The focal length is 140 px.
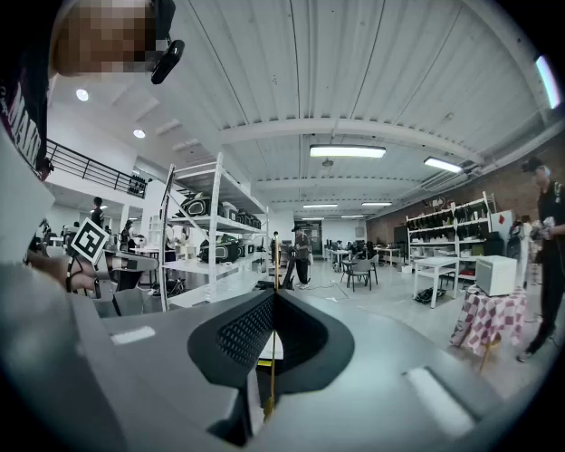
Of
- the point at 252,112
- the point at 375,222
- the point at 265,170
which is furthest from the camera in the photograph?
the point at 375,222

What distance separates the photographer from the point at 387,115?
50.38 inches

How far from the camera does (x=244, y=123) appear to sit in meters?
1.638

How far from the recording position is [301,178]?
11.424 ft

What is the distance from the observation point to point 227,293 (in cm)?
138.9

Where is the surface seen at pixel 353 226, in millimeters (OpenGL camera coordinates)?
(2984, -6, -5388)

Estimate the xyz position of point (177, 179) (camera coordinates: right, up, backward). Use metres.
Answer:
(-1.054, 0.461, -1.119)

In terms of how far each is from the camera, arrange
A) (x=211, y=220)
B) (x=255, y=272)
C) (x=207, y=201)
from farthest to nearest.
(x=255, y=272) > (x=207, y=201) > (x=211, y=220)

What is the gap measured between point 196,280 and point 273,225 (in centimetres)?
348.2

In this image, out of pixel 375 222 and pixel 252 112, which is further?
pixel 375 222

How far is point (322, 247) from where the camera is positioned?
569.7 centimetres

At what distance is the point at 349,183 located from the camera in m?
3.360

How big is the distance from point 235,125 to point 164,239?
5.796 feet

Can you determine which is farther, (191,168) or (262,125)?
(262,125)

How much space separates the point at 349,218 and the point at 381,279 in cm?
279.3

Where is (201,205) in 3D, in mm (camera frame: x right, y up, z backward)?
(-674, 173, -1028)

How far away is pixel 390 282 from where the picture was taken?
299.6 centimetres

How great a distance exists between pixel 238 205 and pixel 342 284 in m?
3.224

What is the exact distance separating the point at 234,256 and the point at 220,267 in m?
0.294

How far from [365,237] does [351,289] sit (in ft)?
10.421

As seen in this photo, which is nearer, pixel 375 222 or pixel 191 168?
pixel 191 168

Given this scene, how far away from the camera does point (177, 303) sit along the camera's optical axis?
3.002ft

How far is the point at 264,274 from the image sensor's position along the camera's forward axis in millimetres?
2470
